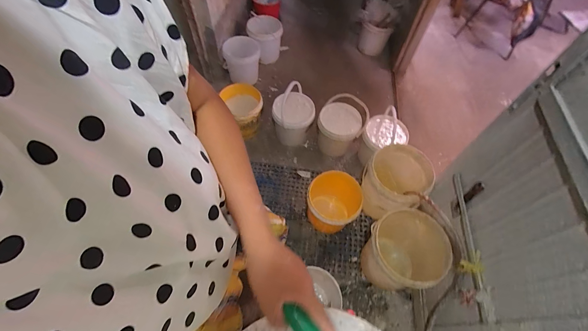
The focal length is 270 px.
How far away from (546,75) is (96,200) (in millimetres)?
1093

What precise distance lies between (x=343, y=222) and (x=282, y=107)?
33.69 inches

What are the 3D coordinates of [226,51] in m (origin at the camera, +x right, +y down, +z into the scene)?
(-0.505, -0.849, 2.026)

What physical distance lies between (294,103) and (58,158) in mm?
1633

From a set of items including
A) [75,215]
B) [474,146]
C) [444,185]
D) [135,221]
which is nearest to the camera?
[75,215]

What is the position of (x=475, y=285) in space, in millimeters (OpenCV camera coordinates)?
(632, 417, 945)

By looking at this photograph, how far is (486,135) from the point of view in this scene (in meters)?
1.054

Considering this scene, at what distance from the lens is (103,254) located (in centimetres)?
21.3

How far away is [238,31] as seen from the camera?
2.205 m

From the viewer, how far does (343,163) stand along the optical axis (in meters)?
1.818

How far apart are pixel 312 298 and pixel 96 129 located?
0.956 feet

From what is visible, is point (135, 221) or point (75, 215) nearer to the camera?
point (75, 215)

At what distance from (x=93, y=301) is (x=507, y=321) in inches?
40.30

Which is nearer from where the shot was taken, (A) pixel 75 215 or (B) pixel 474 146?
(A) pixel 75 215

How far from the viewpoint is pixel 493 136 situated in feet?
3.326

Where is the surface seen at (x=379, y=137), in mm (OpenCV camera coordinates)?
(529, -173, 1677)

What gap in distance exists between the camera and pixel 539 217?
2.510 ft

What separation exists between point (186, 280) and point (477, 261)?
1.063 m

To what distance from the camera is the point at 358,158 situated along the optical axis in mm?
1873

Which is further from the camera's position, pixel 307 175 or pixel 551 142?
pixel 307 175

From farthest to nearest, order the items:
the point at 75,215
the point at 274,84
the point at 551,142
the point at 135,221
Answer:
the point at 274,84 → the point at 551,142 → the point at 135,221 → the point at 75,215

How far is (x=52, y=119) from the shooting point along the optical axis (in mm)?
169

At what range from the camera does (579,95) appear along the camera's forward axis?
27.63 inches
